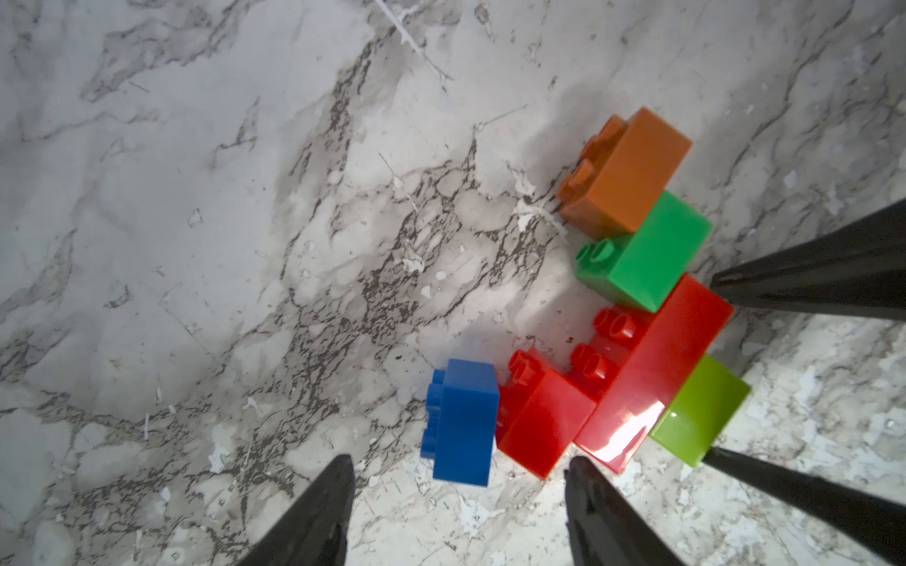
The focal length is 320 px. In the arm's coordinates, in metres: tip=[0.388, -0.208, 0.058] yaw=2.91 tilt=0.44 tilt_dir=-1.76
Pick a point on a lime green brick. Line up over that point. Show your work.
Lime green brick: at (712, 394)
Spot straight below the gripper: (457, 455)
Error right in the image ≈ 0.086 m
Error up in the image ≈ 0.016 m
Image right, in the arm's axes = (cos(yaw), sin(yaw)) = (cos(2.91), sin(2.91)) = (-0.973, 0.230)
Image up, in the arm's axes = (-sin(yaw), cos(yaw)) = (-0.230, -0.973)
Move = error right × image right + error up × image up = 0.086 × (-0.973, 0.230) + 0.016 × (-0.230, -0.973) = (-0.087, 0.004) m
Target = tip + move = (0.388, -0.208) + (-0.087, 0.004) = (0.301, -0.204) m
Length of the move = √((-0.087)² + 0.004²) = 0.087 m
Lined up before moving (within 0.02 m)? 0.087 ≥ 0.02, so no
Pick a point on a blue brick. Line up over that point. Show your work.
Blue brick: at (464, 394)
Spot straight below the gripper: (457, 455)
Error right in the image ≈ 0.002 m
Error up in the image ≈ 0.018 m
Image right, in the arm's axes = (cos(yaw), sin(yaw)) = (cos(2.91), sin(2.91)) = (-0.973, 0.230)
Image up, in the arm's axes = (-sin(yaw), cos(yaw)) = (-0.230, -0.973)
Move = error right × image right + error up × image up = 0.002 × (-0.973, 0.230) + 0.018 × (-0.230, -0.973) = (-0.006, -0.017) m
Target = tip + move = (0.388, -0.208) + (-0.006, -0.017) = (0.382, -0.225) m
Length of the move = √((-0.006)² + (-0.017)²) = 0.018 m
Lined up before moving (within 0.02 m)? 0.018 < 0.02, so yes
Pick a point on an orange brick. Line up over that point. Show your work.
Orange brick: at (615, 185)
Spot straight below the gripper: (457, 455)
Error right in the image ≈ 0.049 m
Error up in the image ≈ 0.079 m
Image right, in the arm's axes = (cos(yaw), sin(yaw)) = (cos(2.91), sin(2.91)) = (-0.973, 0.230)
Image up, in the arm's axes = (-sin(yaw), cos(yaw)) = (-0.230, -0.973)
Move = error right × image right + error up × image up = 0.049 × (-0.973, 0.230) + 0.079 × (-0.230, -0.973) = (-0.066, -0.066) m
Target = tip + move = (0.388, -0.208) + (-0.066, -0.066) = (0.322, -0.274) m
Length of the move = √((-0.066)² + (-0.066)²) = 0.093 m
Lined up before moving (within 0.02 m)? 0.093 ≥ 0.02, so no
